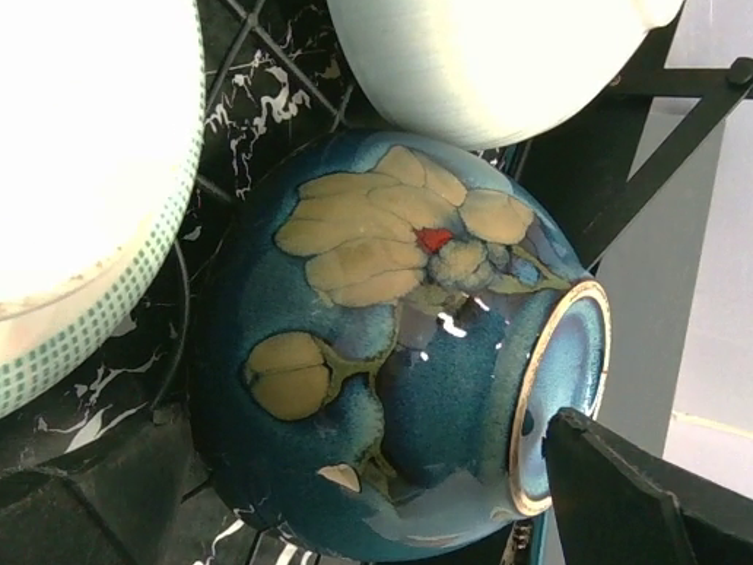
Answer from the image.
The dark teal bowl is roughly 8.5 centimeters across.
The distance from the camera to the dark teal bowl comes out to 13.1 centimeters.
